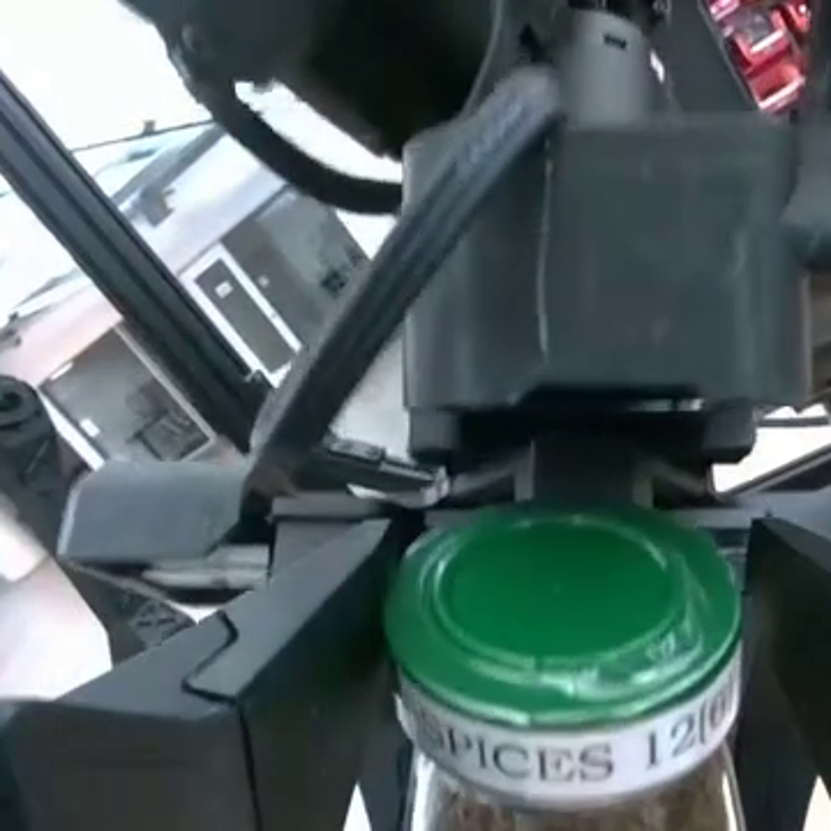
| real length of the green lid | 4.3 cm. |
